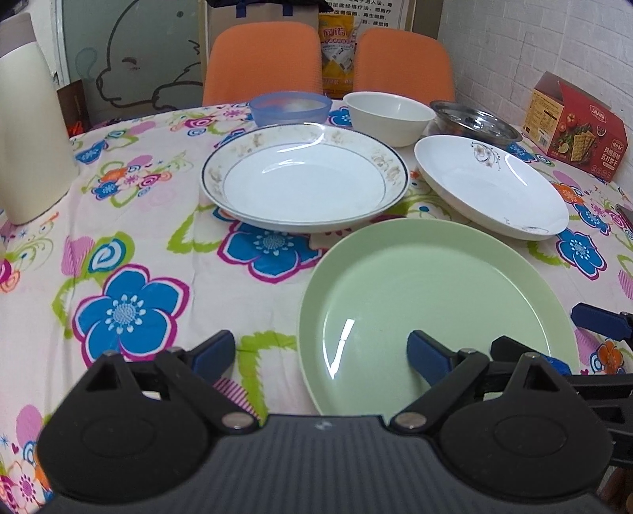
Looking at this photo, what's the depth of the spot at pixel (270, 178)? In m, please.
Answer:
I'd estimate 0.261 m.
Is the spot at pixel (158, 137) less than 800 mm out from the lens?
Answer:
Yes
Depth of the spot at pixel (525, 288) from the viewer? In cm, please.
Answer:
About 18.4 cm.
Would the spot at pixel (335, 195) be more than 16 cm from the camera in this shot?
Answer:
Yes
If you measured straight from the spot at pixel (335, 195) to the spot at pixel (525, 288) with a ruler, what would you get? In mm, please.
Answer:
Roughly 175 mm.
